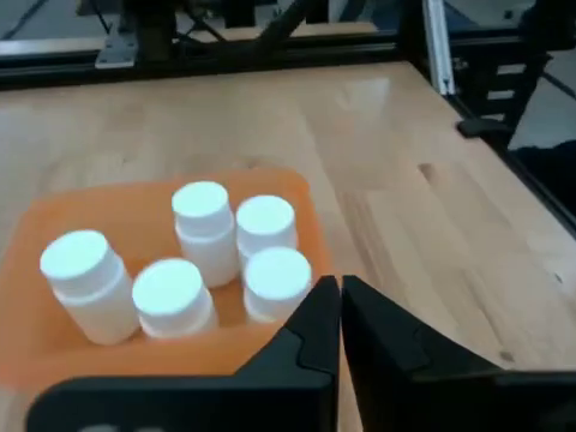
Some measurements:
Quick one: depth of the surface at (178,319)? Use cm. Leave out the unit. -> 19.2
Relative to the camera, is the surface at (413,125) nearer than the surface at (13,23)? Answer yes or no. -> Yes
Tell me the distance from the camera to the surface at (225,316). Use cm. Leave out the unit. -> 26.5
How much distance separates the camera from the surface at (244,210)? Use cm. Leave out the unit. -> 23.7
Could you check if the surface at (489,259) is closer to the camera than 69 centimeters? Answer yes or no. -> Yes
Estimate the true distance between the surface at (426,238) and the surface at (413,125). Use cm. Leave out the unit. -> 17.6
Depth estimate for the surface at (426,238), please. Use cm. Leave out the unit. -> 31.4
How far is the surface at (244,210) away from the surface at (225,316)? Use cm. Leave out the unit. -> 7.9
